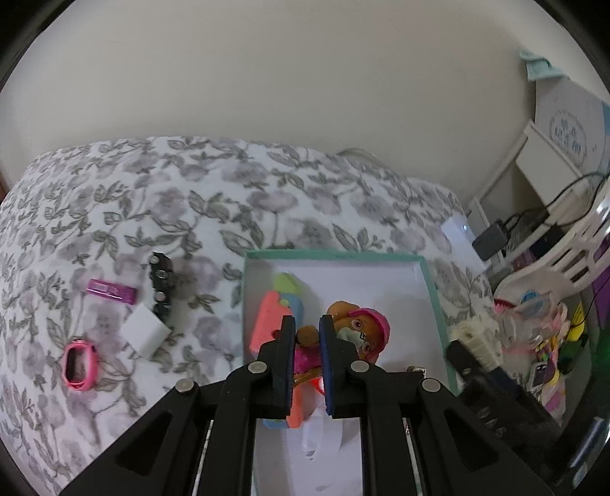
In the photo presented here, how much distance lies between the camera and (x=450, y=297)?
0.298 meters

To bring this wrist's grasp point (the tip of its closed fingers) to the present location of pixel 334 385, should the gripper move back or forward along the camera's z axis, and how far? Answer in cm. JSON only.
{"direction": "back", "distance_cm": 5.8}

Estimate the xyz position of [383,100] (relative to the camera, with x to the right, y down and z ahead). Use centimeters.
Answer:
(14.4, -29.2, 33.4)

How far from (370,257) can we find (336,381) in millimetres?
218

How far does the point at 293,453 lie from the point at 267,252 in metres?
0.209

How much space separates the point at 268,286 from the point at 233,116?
13.41 inches

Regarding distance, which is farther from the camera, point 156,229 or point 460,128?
point 460,128

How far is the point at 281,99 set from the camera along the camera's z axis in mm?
347

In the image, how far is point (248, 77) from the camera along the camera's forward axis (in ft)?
1.013

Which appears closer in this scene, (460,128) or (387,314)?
(387,314)

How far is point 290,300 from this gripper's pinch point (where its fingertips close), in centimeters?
9.5

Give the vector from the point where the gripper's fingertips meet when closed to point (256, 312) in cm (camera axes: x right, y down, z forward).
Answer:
(-4.9, 1.7, 10.2)

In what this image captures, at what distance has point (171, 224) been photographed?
0.272 meters

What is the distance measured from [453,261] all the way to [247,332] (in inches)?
13.25

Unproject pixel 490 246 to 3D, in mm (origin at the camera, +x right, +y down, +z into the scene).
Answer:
(304, -26, 293)

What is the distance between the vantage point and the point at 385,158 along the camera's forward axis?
434mm

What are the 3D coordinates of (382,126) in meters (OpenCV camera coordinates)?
(0.151, -0.261, 0.377)

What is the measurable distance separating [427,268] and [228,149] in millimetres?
375

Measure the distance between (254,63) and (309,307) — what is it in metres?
0.400

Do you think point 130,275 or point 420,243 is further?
point 420,243

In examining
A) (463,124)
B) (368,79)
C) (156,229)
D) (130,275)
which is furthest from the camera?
(463,124)

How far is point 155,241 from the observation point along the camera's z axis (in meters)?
0.255

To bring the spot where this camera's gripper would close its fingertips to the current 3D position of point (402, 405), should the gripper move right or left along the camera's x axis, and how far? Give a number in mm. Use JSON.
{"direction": "right", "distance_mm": 33}

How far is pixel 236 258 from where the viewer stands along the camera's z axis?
0.266 metres

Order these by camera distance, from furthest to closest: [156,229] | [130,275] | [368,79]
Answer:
[368,79], [156,229], [130,275]

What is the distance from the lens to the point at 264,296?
24.6 cm

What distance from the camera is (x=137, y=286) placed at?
0.728ft
